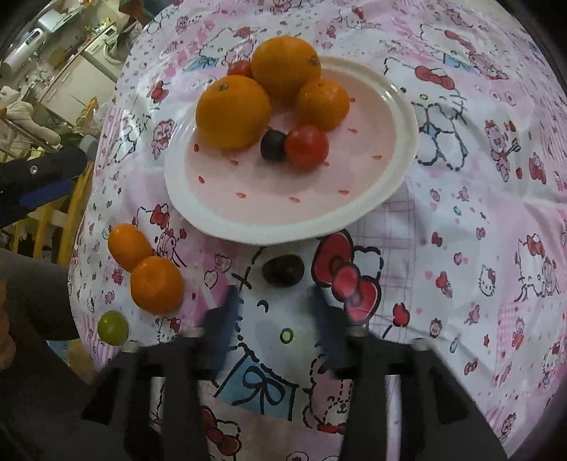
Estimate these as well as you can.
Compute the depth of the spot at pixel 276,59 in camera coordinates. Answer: Roughly 12.9 centimeters.
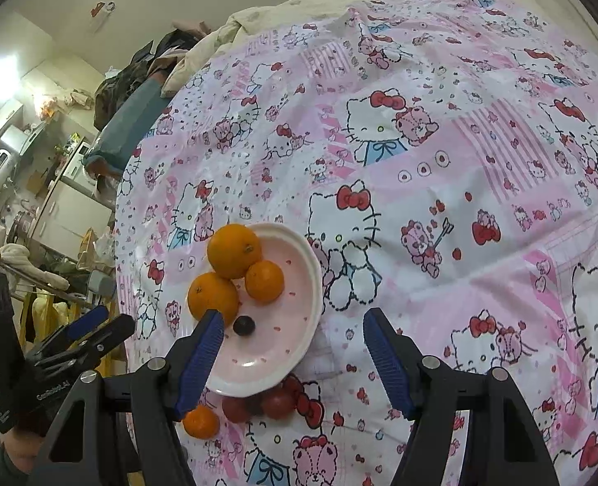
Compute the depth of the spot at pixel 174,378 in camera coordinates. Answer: Roughly 6.8 centimeters.
